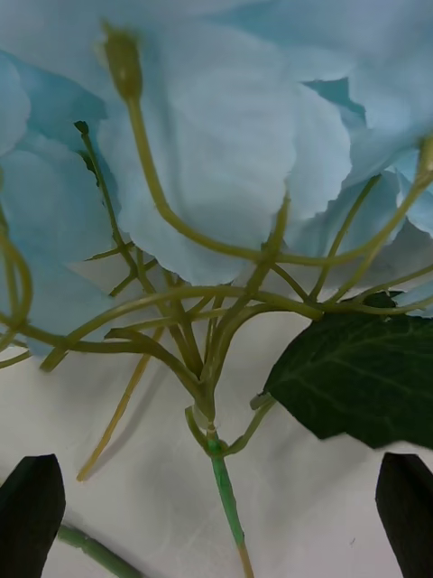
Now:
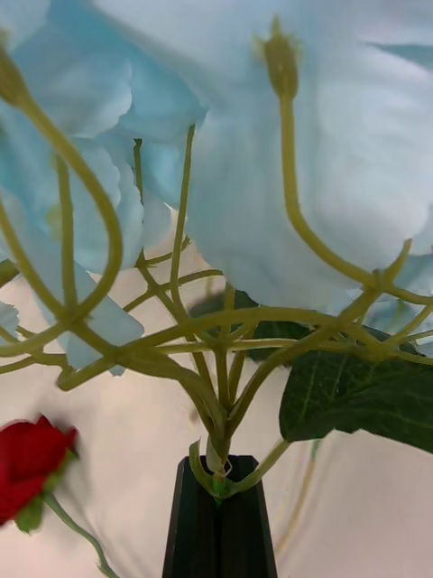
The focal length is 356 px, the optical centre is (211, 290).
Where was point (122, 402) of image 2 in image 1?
out of view
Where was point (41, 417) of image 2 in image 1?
out of view
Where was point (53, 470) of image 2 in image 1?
out of view
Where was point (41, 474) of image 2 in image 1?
out of view
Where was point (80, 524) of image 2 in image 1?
out of view
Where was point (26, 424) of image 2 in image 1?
out of view
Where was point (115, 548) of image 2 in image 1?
out of view
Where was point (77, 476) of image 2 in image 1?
out of view
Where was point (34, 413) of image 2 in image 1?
out of view
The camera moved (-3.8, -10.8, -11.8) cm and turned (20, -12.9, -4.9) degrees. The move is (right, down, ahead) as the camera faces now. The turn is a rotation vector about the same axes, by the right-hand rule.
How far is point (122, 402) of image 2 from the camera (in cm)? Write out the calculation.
Same point in image 1: out of view, so can't triangulate
Estimated depth: about 31.2 cm
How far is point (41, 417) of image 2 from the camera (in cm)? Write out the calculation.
Same point in image 1: out of view, so can't triangulate
Estimated depth: about 32.2 cm
